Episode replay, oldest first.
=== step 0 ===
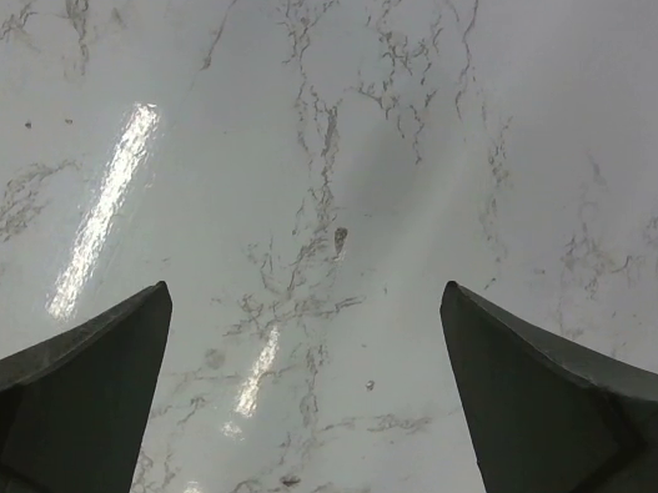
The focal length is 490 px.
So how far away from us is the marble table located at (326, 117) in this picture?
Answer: approximately 267 mm
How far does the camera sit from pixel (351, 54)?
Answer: approximately 260 mm
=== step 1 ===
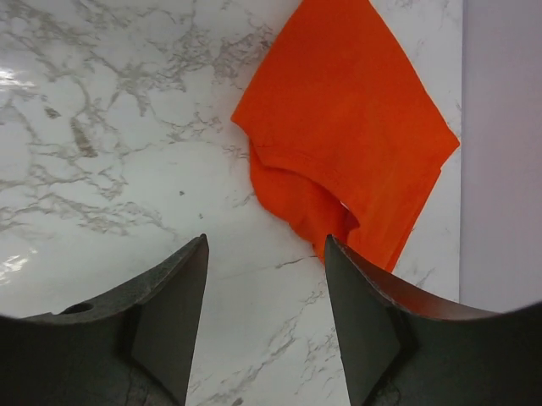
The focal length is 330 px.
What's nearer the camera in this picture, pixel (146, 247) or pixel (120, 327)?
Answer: pixel (120, 327)
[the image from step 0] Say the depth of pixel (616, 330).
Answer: approximately 304 mm
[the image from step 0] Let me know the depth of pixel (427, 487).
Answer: approximately 324 mm
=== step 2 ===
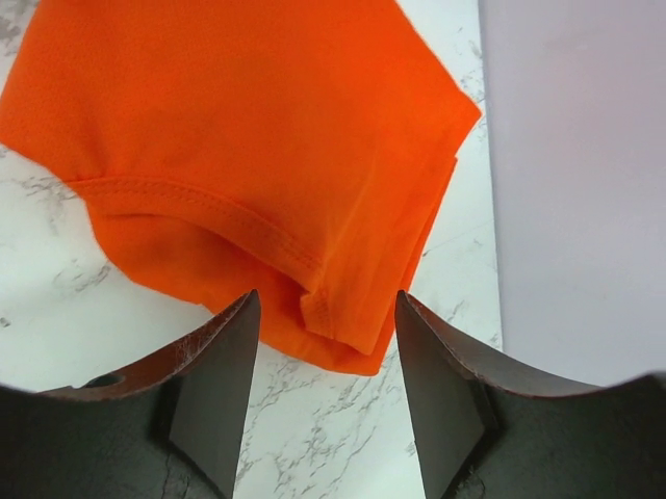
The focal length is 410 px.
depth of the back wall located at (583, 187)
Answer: approximately 291 mm
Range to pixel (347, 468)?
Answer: approximately 282 mm
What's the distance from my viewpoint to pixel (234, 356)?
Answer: approximately 112 mm
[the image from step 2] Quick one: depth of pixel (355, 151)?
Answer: approximately 209 mm
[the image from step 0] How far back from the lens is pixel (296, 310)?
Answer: approximately 292 mm
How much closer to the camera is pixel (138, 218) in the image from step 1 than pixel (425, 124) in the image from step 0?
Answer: 44 mm
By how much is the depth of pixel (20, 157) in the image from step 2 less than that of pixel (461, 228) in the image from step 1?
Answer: 263 mm
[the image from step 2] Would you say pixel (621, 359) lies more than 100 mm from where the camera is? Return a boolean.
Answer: true
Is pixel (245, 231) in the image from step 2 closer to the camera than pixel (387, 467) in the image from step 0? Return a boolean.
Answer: true
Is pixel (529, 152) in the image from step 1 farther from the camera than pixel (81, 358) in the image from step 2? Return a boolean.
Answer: true
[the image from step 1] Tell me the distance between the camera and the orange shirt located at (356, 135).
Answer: approximately 264 mm
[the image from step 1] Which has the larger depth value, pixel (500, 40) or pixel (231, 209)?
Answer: pixel (500, 40)
